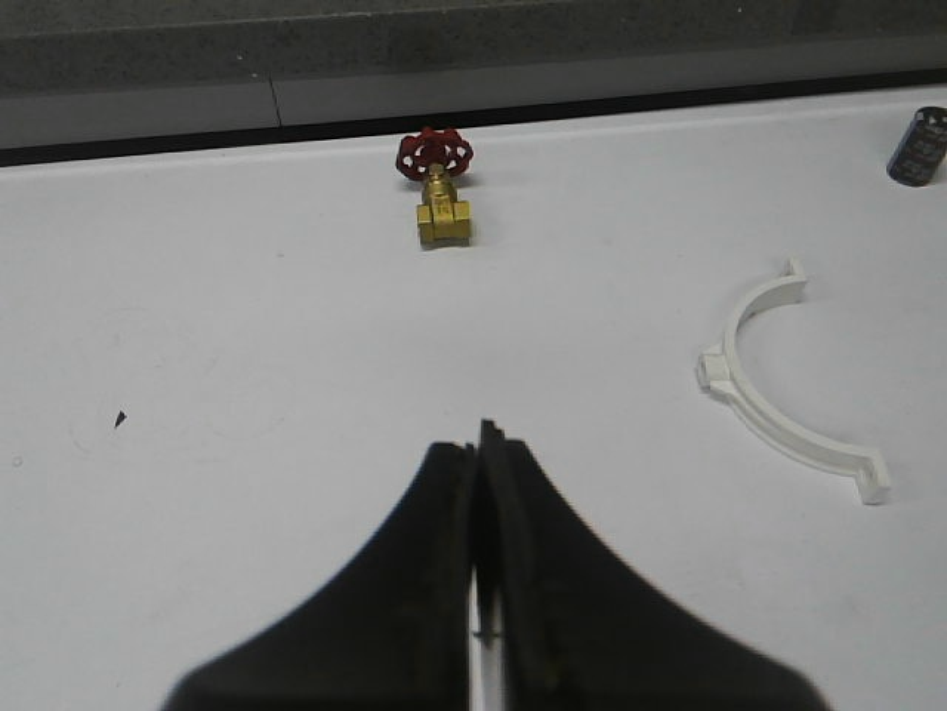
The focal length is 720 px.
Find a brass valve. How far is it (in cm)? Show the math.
Location: (441, 215)
Edges: (439, 163), (446, 244)
Span in the image = sqrt((446 - 439)^2 + (244 - 163)^2) = 81 px
Actual span ≈ 5.4 cm
Distance = focal length * actual span / span in the image = 720 * 5.4 / 81 = 48.0 cm
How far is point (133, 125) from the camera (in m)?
0.52
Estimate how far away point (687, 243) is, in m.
0.47
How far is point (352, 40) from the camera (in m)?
0.48
